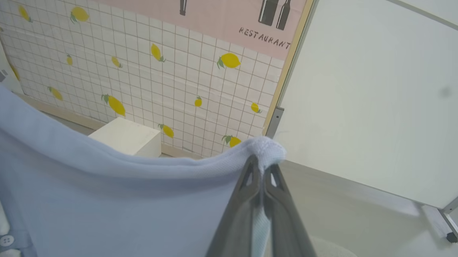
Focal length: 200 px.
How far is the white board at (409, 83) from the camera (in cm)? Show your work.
Physical size ~ 80.4 cm
Endpoints: (376, 187), (430, 19)
Apparent size = sqrt((430 - 376)**2 + (187 - 19)**2) = 176 px
Distance = focal length * physical size / apparent size = 200 * 80.4 / 176 = 91.4 cm
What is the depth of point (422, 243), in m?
1.006
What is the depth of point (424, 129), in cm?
86.8
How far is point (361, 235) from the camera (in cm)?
96.5
